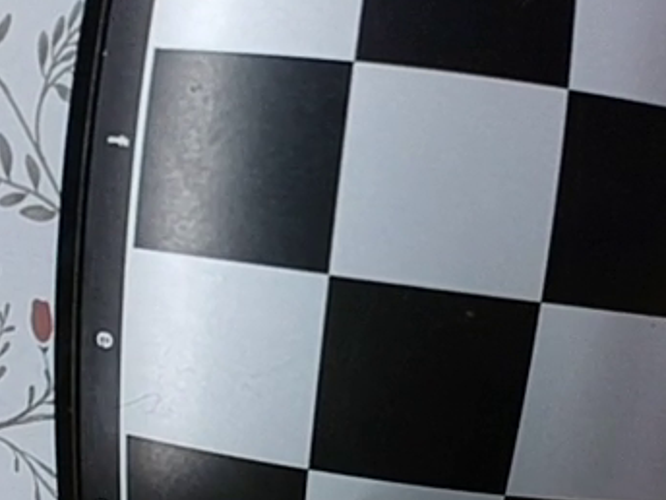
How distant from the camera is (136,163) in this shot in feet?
0.326

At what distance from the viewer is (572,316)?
0.092 meters

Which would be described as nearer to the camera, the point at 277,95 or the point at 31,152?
the point at 277,95

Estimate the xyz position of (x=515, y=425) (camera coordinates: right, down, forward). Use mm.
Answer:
(28, 27, 95)

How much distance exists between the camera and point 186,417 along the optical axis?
103 mm

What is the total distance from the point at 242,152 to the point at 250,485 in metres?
0.053

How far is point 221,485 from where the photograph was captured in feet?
0.338

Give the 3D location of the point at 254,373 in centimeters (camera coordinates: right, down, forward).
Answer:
(-1.2, 1.9, 10.0)

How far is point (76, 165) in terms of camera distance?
102mm

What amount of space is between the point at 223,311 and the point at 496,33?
58 mm

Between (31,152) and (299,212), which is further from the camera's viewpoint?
(31,152)

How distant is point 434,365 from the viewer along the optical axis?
0.315ft

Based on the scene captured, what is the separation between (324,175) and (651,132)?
0.049 m

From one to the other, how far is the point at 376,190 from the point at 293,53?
0.024 metres

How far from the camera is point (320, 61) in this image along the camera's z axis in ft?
0.309

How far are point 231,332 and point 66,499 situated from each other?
48 millimetres

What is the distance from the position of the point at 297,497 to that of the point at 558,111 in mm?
72

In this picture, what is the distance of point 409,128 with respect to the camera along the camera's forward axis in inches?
3.67

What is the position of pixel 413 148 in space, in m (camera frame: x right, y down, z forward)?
(0.011, -0.015, 0.093)

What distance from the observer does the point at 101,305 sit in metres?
0.103
